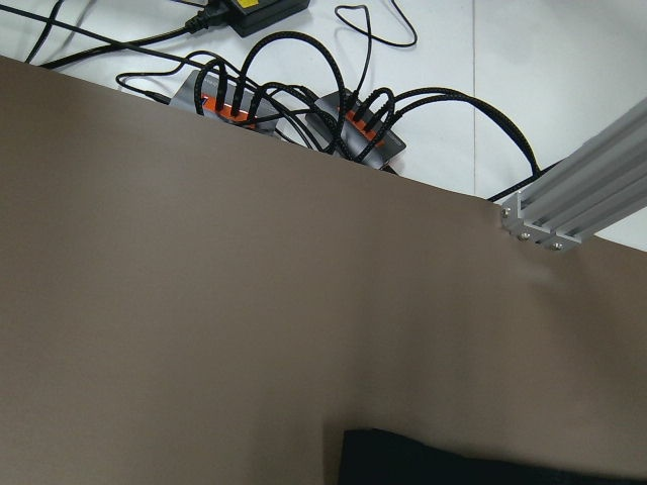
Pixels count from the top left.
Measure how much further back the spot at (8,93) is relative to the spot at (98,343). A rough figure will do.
5 cm, approximately.

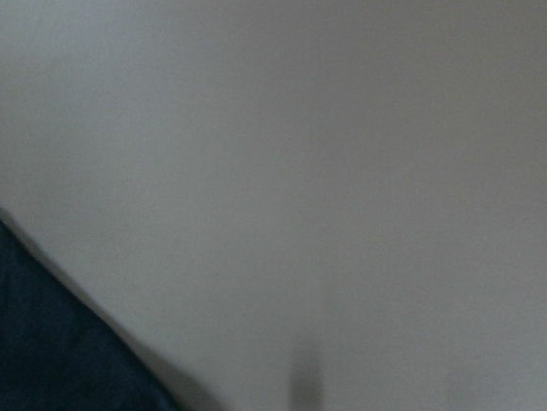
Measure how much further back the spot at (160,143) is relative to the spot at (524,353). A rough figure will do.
4 cm, approximately.

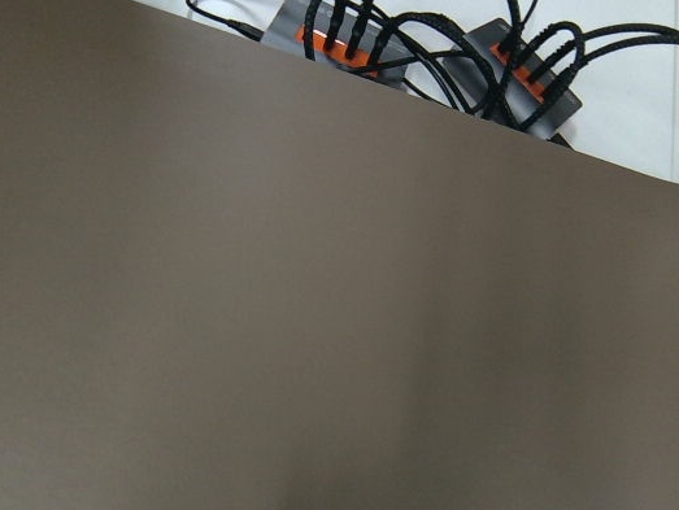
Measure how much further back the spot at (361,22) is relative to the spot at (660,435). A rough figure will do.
6 cm, approximately.

